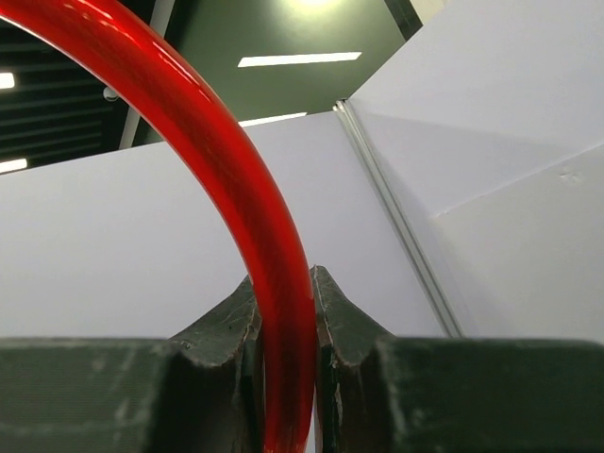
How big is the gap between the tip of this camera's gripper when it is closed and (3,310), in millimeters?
598

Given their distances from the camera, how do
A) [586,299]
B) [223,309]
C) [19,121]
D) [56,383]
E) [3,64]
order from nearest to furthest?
[56,383] < [223,309] < [586,299] < [3,64] < [19,121]

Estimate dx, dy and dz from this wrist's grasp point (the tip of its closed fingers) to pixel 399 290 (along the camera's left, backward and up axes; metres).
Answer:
(-0.222, -0.761, -0.125)

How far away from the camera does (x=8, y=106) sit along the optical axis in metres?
2.453

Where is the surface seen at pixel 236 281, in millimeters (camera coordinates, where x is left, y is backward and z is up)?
(119, -737, -100)

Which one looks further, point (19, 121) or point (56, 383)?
point (19, 121)

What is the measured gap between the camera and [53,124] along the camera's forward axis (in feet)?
9.183

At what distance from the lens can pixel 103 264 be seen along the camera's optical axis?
0.646 m

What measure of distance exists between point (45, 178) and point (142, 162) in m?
0.157

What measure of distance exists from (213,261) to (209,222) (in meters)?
0.076

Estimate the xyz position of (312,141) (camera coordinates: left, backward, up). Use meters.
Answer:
(-0.025, -0.945, 0.197)

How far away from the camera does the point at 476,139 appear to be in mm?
774

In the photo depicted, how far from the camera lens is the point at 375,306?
864 mm

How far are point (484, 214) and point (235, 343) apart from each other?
2.684 ft

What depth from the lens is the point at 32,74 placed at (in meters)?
2.411

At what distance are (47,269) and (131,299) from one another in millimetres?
129

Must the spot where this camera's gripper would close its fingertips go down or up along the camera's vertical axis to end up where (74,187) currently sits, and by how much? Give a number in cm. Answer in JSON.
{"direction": "up", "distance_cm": 8.2}

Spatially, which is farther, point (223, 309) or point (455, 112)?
point (455, 112)

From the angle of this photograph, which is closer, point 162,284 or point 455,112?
point 162,284

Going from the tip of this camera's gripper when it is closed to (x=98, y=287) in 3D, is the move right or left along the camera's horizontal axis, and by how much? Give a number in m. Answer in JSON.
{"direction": "left", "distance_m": 0.313}

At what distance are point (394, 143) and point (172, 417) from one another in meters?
0.940

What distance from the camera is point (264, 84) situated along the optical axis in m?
2.849

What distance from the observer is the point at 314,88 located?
2.680 metres

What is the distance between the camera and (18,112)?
2.538m

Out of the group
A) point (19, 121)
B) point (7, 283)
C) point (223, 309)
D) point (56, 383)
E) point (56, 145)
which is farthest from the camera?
point (56, 145)

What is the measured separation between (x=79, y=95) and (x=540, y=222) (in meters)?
2.929

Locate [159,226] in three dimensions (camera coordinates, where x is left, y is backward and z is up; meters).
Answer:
(0.249, -0.709, -0.001)
